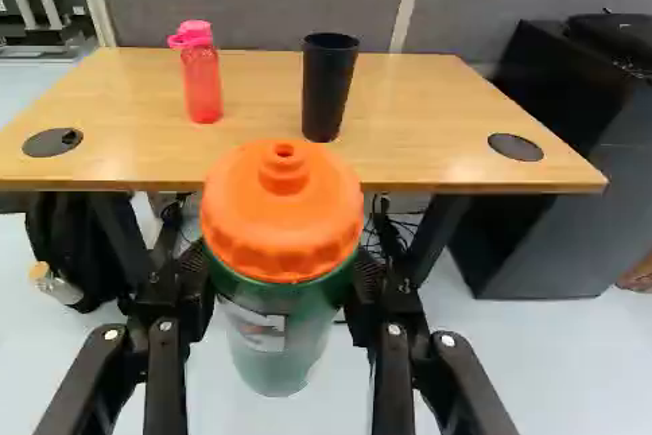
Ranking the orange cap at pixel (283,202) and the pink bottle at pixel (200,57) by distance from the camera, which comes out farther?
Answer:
the pink bottle
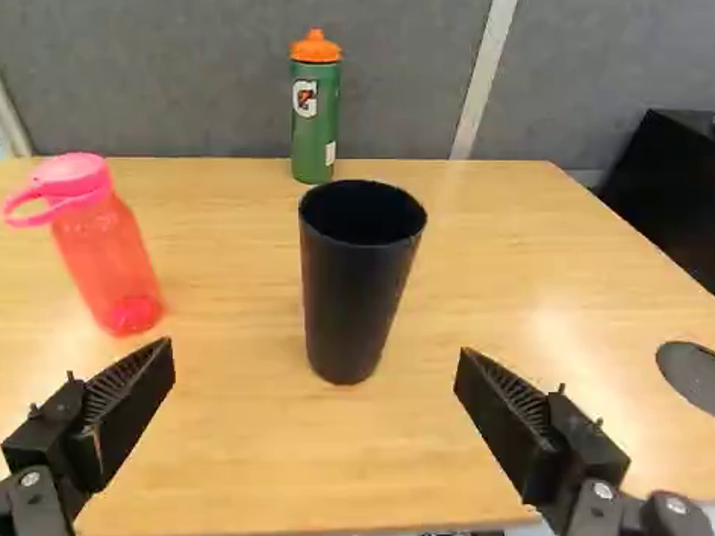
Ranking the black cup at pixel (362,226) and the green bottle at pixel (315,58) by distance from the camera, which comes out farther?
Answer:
the green bottle
